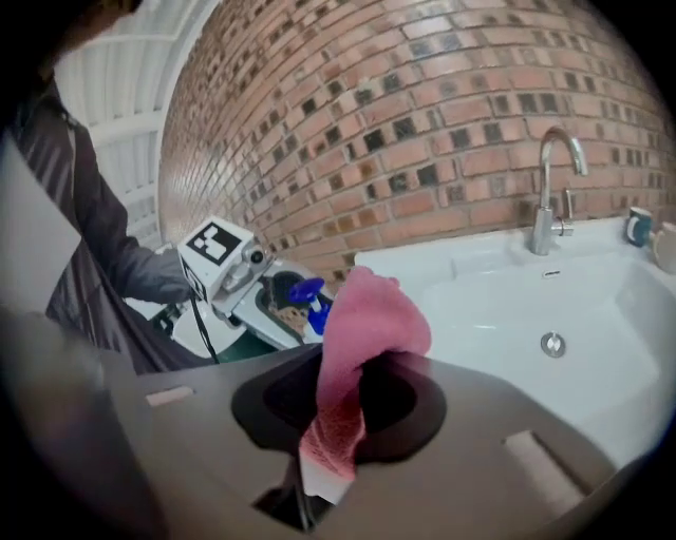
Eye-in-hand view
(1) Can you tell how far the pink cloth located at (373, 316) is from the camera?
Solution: about 84 mm
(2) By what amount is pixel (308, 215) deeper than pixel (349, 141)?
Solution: about 183 mm
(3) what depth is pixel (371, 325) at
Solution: about 81 mm
